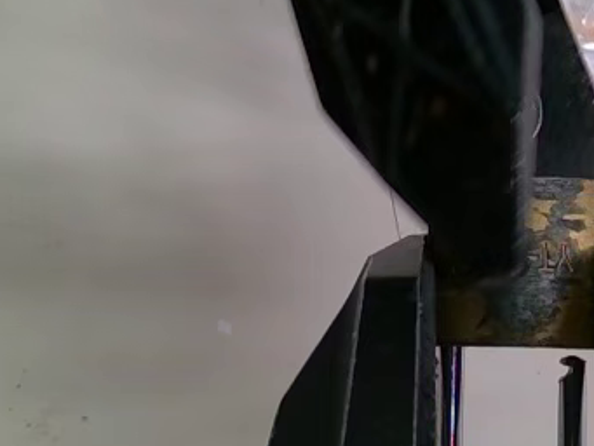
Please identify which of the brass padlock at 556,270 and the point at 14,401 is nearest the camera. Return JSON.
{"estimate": "brass padlock at 556,270"}
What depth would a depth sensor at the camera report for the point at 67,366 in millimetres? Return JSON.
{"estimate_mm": 207}
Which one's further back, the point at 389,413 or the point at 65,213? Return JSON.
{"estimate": "point at 65,213"}
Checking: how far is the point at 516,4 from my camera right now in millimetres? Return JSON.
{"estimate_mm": 67}
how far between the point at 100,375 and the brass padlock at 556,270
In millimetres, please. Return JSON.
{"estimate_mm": 158}
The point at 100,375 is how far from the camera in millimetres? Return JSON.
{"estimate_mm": 212}
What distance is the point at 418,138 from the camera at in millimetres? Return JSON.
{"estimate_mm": 78}
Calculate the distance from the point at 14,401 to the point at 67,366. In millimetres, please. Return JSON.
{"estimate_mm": 17}
